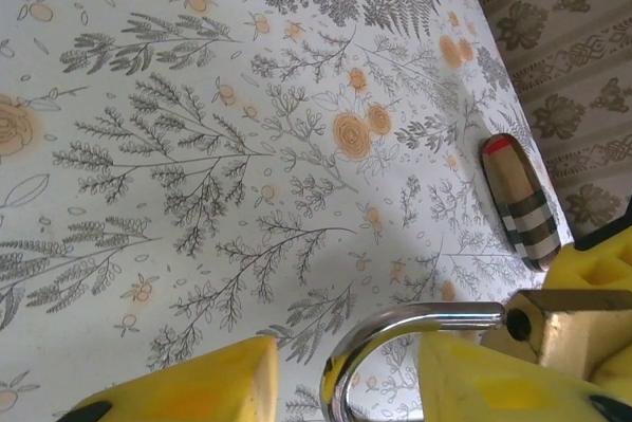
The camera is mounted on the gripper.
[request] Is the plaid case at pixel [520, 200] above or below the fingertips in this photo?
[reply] Above.
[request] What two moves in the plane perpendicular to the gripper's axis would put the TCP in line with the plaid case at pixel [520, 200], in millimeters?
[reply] 187 millimeters right, then 115 millimeters down.
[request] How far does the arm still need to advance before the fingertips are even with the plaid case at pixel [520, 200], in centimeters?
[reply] 32.5 centimeters.
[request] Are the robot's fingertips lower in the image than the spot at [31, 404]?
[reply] No.
